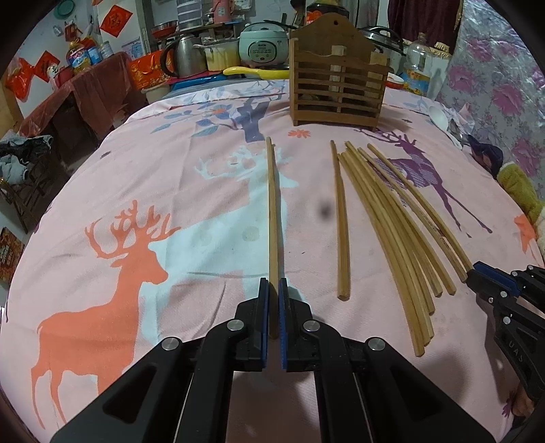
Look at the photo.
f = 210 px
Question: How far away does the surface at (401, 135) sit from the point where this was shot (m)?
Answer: 0.277

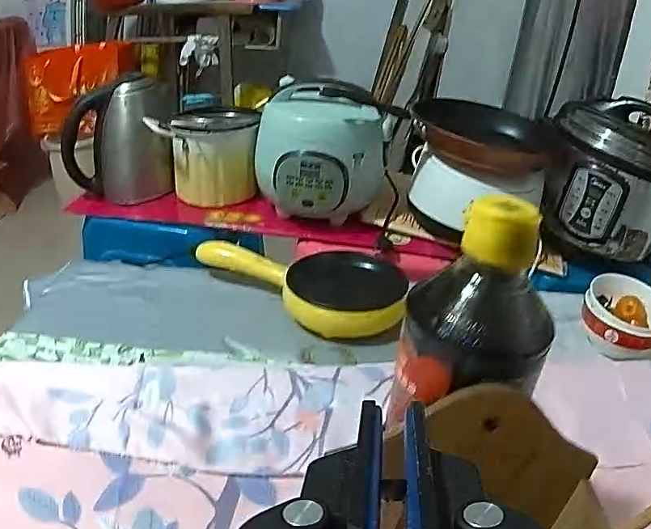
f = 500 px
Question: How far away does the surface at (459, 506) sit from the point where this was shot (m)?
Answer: 0.078

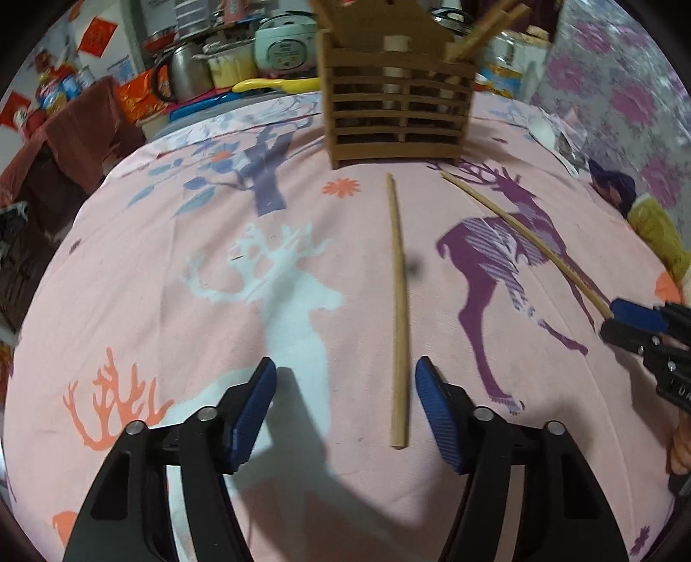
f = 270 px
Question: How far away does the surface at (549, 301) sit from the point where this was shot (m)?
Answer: 0.146

